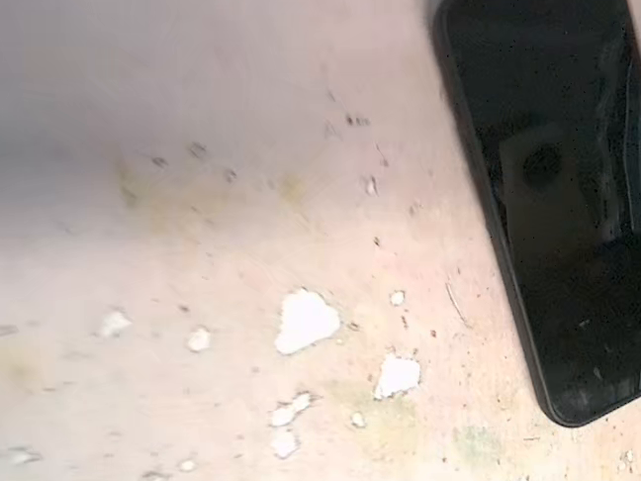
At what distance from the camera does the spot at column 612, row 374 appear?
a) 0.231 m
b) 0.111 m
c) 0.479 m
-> a)
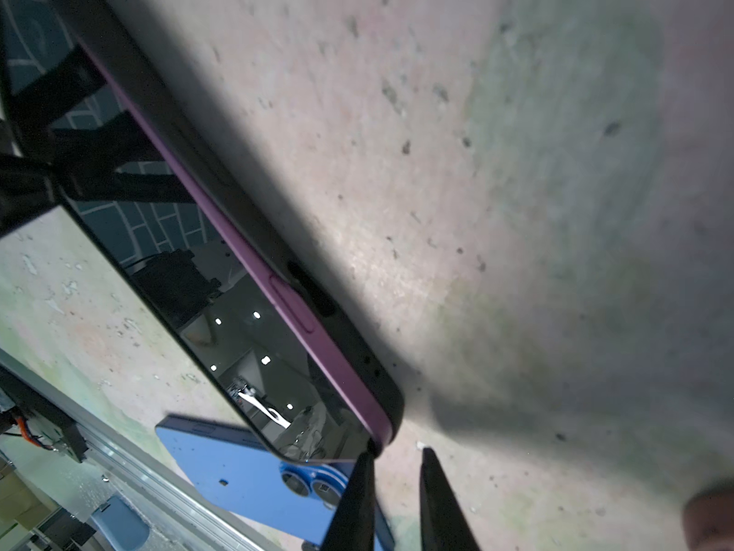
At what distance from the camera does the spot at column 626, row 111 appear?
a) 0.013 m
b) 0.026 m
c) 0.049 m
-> c)
